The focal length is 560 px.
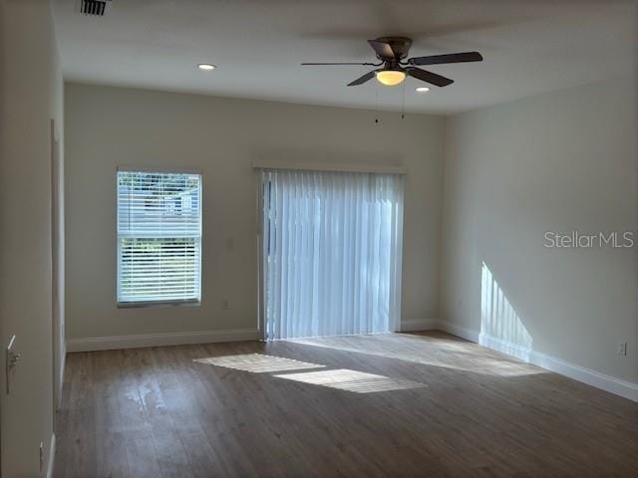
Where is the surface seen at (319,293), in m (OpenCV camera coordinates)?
(0.01, 0.64, 6.62)

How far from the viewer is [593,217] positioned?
5027 millimetres

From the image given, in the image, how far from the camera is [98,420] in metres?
4.01

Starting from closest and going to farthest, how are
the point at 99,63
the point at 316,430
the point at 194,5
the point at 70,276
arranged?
1. the point at 194,5
2. the point at 316,430
3. the point at 99,63
4. the point at 70,276

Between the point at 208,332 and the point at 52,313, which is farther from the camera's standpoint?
the point at 208,332

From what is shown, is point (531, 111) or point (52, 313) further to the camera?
point (531, 111)

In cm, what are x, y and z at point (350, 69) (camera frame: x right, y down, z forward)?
(27, -145, 478)

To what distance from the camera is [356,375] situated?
17.0 feet

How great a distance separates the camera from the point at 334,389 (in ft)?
15.6

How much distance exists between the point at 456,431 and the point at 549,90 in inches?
135

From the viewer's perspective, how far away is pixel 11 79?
179cm

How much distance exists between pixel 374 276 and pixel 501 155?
2.05 m

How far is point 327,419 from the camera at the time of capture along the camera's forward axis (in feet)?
13.5

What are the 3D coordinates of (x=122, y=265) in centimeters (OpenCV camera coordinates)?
(-206, 28, 586)

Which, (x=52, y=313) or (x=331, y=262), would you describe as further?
(x=331, y=262)

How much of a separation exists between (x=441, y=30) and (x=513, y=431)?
281 cm

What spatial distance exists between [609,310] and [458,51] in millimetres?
2596

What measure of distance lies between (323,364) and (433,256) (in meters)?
2.47

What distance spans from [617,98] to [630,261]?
1.40 meters

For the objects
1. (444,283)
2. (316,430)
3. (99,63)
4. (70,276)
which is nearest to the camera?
(316,430)

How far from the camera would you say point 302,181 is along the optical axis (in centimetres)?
646

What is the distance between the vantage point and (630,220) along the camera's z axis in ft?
15.4

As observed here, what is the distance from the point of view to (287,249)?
21.1 feet
